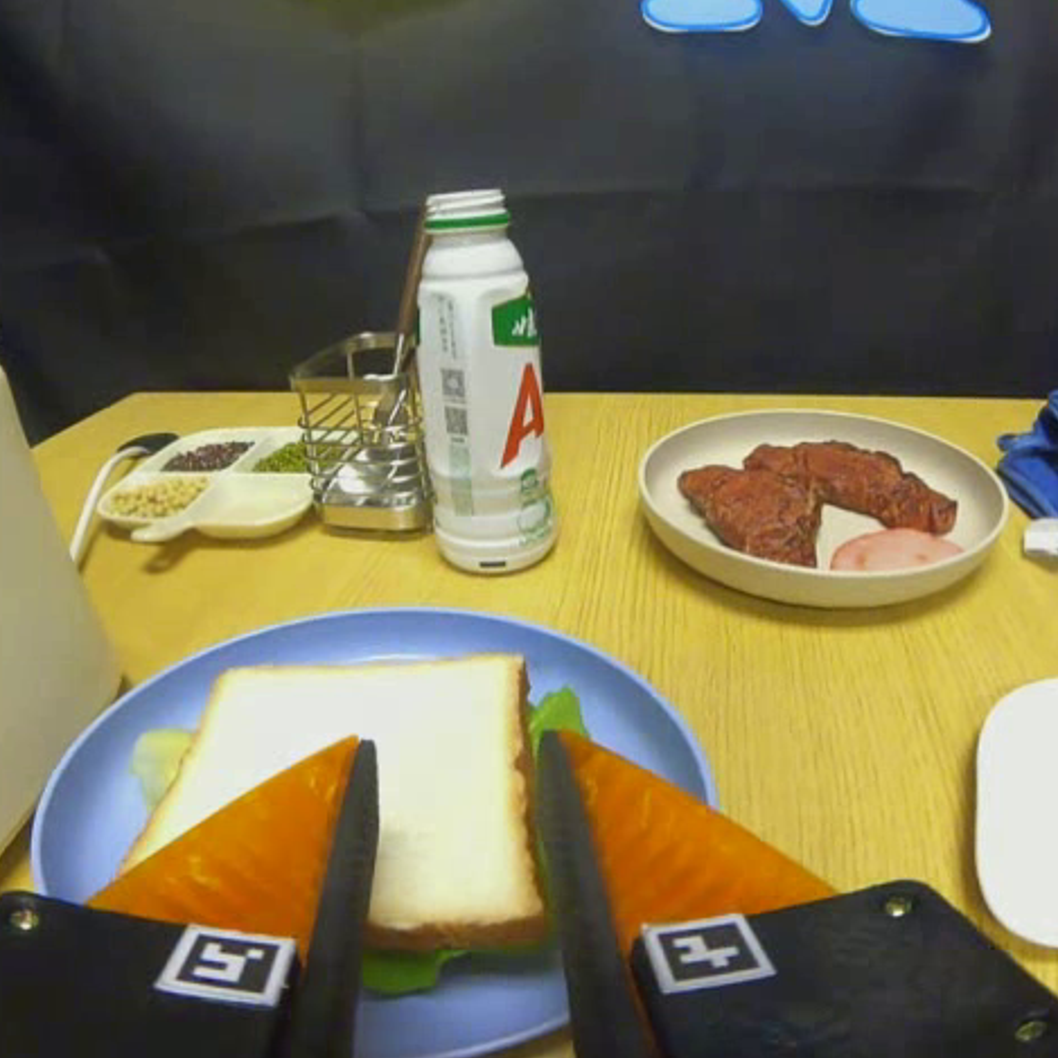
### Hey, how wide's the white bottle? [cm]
5.7 cm

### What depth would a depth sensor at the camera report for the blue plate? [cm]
27.2 cm

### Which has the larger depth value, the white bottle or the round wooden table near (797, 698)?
the white bottle

